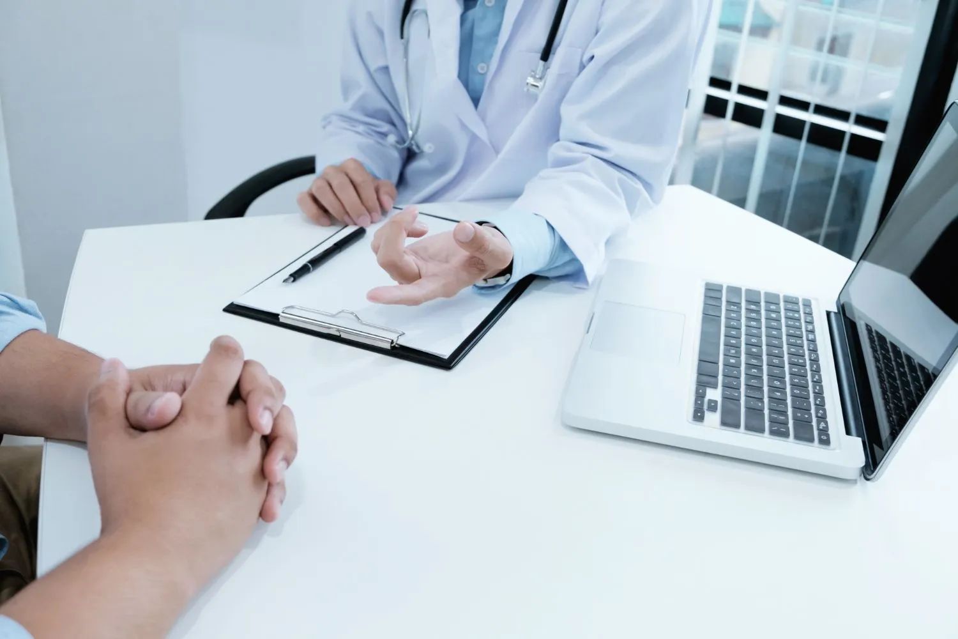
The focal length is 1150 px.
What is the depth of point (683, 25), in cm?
127.3
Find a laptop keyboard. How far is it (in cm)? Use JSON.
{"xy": [760, 365], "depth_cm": 103.5}
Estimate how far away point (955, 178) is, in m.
1.022
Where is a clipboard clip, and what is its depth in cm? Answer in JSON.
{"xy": [339, 328], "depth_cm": 107.3}
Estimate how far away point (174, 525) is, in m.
0.824
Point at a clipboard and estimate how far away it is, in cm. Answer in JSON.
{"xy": [370, 316], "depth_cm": 110.8}
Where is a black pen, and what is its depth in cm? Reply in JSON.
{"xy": [326, 255], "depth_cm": 120.9}
